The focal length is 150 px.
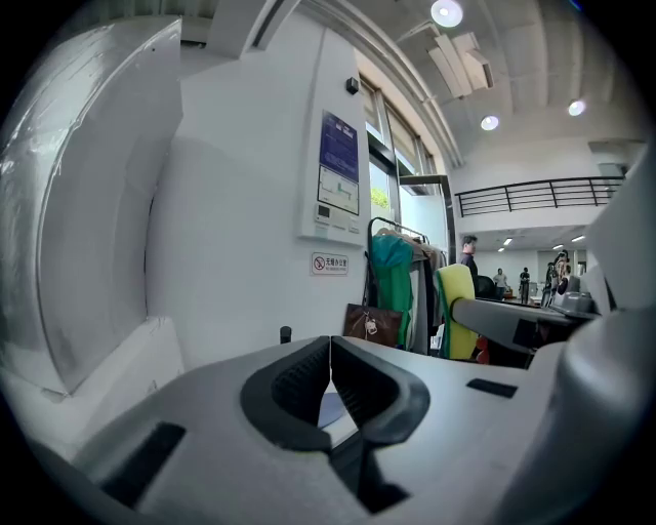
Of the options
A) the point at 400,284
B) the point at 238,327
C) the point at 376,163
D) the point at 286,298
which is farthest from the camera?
the point at 376,163

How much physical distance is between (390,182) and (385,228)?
1325 mm

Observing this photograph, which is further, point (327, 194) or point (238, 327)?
point (327, 194)

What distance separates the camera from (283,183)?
0.654m

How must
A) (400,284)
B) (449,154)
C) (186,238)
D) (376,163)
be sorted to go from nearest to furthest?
(186,238) < (400,284) < (376,163) < (449,154)

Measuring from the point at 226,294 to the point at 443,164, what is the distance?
20.203ft

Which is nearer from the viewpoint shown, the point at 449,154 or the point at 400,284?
the point at 400,284

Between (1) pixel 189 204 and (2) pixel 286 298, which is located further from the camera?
(2) pixel 286 298

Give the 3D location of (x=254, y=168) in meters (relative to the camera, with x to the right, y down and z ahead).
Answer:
(-0.318, -0.400, 0.568)

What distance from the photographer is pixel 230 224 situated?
1.693ft

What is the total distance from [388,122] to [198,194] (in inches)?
119.50

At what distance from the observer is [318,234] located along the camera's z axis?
71.5cm

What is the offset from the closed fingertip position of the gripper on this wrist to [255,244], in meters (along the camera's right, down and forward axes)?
(-0.299, -0.123, 0.469)

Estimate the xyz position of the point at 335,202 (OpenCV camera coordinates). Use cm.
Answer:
(3.5, -31.5, 78.7)

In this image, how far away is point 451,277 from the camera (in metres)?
0.126

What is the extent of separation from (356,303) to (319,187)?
675mm

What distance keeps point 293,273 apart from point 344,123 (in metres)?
1.077

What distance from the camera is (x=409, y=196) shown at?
246.0cm

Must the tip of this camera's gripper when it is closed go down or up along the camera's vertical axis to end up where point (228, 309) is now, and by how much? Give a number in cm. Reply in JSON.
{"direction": "down", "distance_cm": 12.1}

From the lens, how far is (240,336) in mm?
515

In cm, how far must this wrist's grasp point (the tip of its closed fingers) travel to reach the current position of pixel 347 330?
79.8

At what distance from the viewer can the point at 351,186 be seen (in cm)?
86.7

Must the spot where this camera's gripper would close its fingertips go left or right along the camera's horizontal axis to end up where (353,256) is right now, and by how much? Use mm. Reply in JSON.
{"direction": "right", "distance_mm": 137}

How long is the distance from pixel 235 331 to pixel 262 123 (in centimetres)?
94.5

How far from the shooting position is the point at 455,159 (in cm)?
417.0

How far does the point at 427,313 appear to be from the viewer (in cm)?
86.0

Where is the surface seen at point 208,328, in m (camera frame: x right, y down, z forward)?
(-0.428, 0.238, 0.445)
